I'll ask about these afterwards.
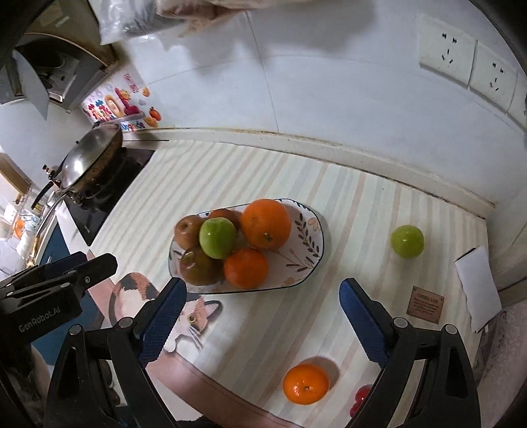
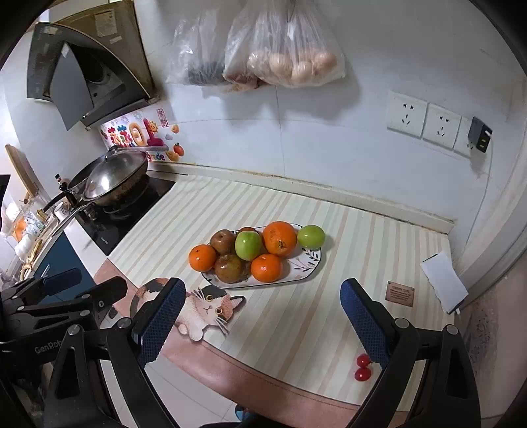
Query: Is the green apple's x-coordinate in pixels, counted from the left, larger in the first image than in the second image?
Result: no
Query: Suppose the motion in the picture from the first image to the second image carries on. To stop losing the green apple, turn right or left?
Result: right
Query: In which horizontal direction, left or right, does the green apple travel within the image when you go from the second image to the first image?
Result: left
